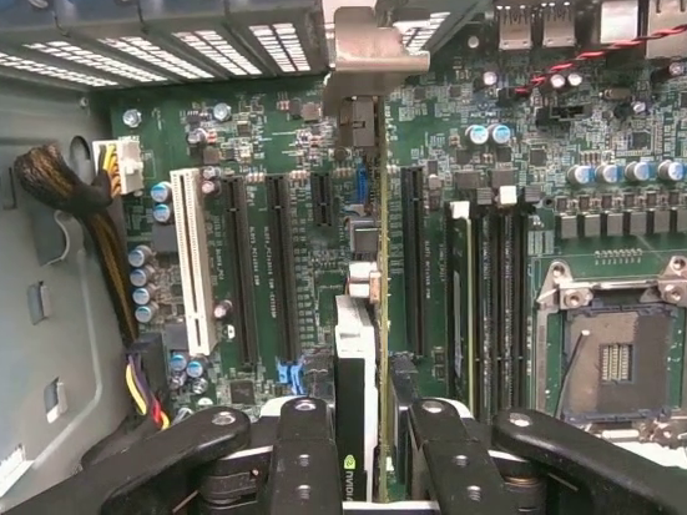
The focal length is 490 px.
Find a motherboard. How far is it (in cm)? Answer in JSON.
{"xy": [267, 154], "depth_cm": 22.7}
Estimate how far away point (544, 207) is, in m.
0.226
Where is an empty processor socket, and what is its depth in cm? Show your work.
Position in the image: (611, 359)
Endpoints: (571, 362), (667, 362)
Span in pixels = 667 - 571 = 96 px
True span ≈ 4.7 cm
Distance from the camera = focal length * true span / span in pixels = 490 * 4.7 / 96 = 24.0 cm
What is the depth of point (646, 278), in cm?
22.9
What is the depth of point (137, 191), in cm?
22.7
